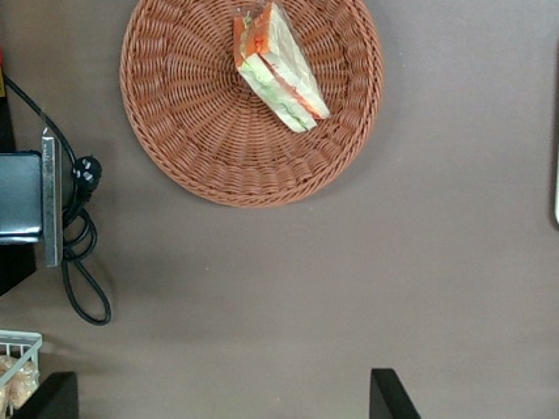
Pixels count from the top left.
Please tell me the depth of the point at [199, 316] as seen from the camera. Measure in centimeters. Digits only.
69.5

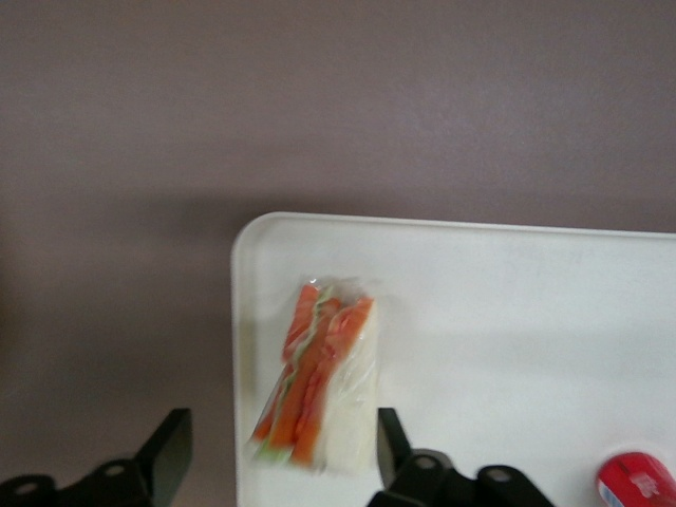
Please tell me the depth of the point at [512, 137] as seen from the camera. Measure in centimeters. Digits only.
26.4

